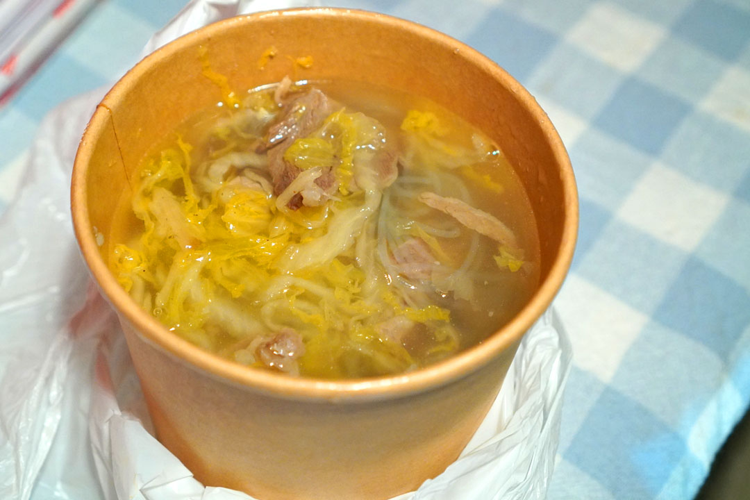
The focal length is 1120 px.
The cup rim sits 0.23 m from the camera.
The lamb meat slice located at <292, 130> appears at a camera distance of 0.30 m.
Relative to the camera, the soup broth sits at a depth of 0.28 m.
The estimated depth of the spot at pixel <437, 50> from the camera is 0.30 m.
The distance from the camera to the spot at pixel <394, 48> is 0.30 m.
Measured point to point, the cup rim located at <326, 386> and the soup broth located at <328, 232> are 0.06 m apart.
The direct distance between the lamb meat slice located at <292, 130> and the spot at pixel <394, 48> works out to 0.04 m.
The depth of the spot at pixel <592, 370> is 0.34 m.
